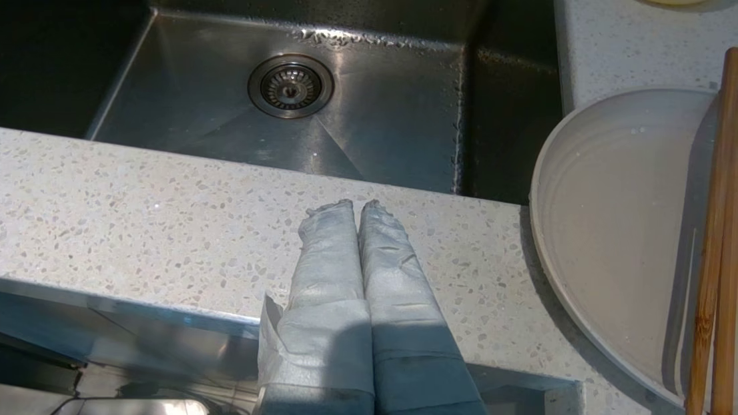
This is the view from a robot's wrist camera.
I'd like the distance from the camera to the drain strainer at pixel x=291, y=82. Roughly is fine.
Maybe 60 cm.
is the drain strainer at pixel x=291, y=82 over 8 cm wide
yes
